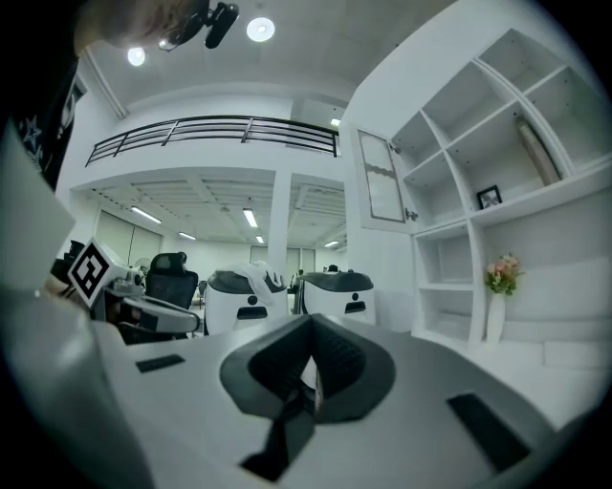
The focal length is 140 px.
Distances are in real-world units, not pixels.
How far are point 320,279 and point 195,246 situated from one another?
643.2cm

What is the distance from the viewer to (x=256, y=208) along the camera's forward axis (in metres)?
3.386

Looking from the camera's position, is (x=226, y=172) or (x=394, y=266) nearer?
(x=394, y=266)

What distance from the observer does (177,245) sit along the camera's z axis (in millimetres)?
4919

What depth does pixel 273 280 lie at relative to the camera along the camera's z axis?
83.5 centimetres

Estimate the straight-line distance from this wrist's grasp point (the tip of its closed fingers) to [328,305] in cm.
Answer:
85.3

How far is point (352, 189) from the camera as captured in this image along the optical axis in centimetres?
174.1

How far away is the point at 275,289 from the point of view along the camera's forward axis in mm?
797

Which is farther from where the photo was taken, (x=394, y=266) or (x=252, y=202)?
(x=252, y=202)

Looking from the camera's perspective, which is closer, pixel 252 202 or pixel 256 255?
pixel 252 202

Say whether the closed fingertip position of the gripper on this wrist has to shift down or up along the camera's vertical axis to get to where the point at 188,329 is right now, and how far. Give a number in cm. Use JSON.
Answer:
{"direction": "down", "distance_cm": 5.5}

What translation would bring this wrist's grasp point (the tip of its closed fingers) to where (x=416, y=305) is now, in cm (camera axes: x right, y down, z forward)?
(51.4, 24.4, 46.0)

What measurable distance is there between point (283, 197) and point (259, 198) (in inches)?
58.58

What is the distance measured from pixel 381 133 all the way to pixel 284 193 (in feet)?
4.184

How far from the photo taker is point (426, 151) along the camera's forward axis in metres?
0.701

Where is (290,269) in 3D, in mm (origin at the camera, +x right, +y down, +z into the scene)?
(-839, 1116, 5932)

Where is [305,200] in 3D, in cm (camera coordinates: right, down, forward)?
(-9.8, -89.7, 291.2)

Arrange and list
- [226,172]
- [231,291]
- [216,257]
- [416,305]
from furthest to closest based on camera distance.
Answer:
[216,257]
[226,172]
[231,291]
[416,305]

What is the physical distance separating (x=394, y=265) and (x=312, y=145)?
2.325 meters

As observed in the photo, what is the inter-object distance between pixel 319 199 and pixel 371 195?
2.396 meters

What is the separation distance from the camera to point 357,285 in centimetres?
94.1

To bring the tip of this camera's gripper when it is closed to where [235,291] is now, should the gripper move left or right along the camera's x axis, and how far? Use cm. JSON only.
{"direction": "left", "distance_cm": 39.3}

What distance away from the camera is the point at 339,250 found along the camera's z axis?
6171mm

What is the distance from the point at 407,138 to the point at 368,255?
3.387 ft

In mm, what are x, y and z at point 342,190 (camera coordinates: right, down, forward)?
(517, -840, 2183)

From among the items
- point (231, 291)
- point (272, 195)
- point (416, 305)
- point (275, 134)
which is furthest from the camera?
point (272, 195)

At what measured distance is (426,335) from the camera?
50.6 cm
